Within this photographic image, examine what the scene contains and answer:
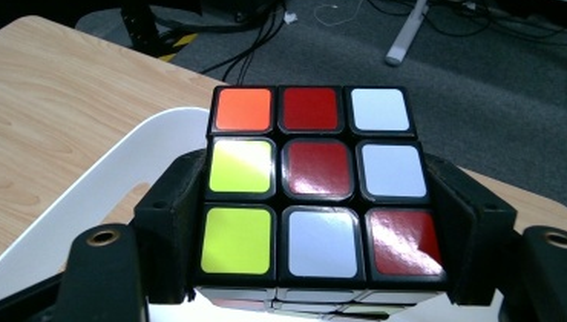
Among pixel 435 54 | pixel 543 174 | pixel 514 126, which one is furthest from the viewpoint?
pixel 435 54

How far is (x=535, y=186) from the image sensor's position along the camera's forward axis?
1103mm

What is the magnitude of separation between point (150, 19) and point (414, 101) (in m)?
1.16

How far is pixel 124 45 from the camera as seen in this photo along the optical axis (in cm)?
141.1

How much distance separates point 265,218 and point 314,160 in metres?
0.02

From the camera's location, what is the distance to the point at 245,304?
0.10 metres

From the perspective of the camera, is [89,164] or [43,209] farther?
[89,164]

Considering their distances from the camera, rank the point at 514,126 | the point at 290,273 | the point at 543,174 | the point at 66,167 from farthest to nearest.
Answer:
the point at 514,126
the point at 543,174
the point at 66,167
the point at 290,273

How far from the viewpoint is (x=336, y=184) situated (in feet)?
0.29

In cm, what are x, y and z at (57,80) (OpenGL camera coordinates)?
(-30.4, 10.8, -44.3)

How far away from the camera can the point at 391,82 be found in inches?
53.92

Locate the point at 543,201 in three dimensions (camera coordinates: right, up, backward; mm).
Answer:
(269, -42, -344)

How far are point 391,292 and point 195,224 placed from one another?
0.05m

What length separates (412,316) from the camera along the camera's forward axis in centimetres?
25.7

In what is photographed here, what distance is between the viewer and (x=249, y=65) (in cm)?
142.3

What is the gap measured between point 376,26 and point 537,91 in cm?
72.9

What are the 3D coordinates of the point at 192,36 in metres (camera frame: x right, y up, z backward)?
(-0.420, 0.576, -1.532)

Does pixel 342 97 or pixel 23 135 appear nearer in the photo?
pixel 342 97

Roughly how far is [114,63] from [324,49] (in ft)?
3.80

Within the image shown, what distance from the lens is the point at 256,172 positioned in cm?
9.0

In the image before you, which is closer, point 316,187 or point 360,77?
point 316,187

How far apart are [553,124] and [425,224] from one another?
1542 mm

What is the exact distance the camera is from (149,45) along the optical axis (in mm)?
1476
